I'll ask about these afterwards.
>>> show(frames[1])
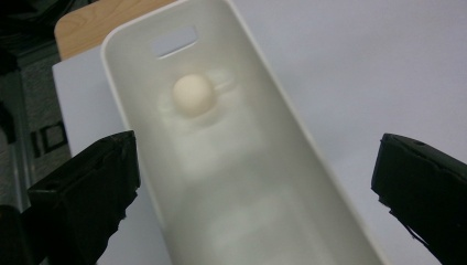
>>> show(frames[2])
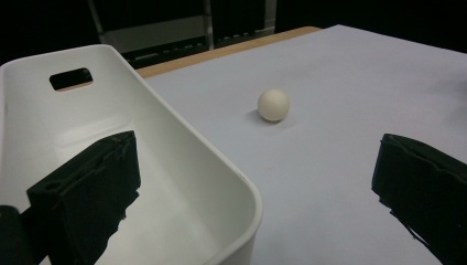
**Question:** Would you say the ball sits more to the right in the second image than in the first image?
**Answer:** yes

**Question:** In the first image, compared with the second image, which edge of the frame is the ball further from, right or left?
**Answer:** right

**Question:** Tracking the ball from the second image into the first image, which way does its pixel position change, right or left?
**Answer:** left

